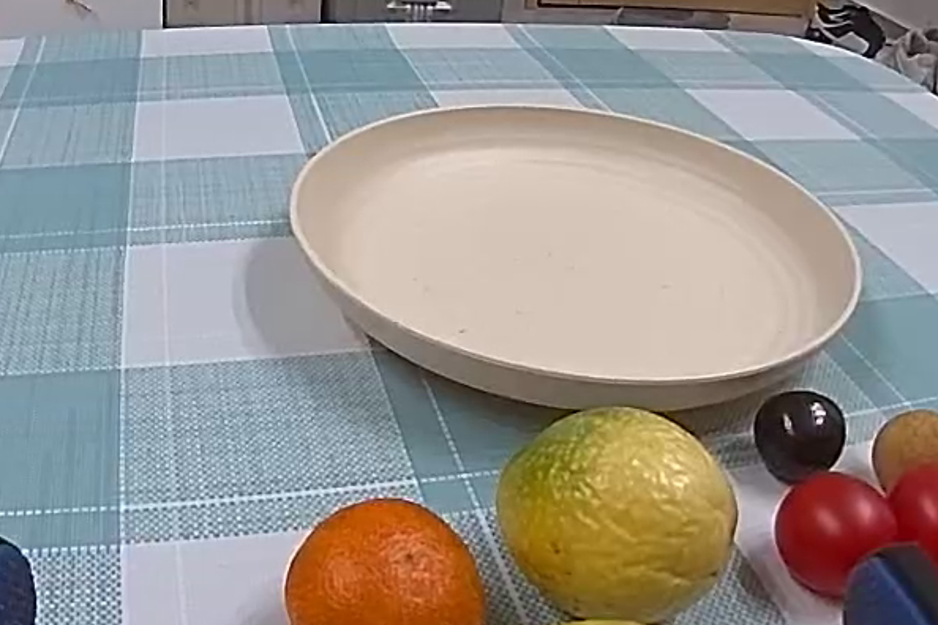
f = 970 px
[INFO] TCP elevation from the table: 7.7 cm
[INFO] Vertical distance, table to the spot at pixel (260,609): 0.0 cm
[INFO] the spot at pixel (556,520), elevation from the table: 3.3 cm
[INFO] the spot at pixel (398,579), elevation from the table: 3.2 cm
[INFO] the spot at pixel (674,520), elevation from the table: 3.9 cm
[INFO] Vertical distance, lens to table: 17.3 cm
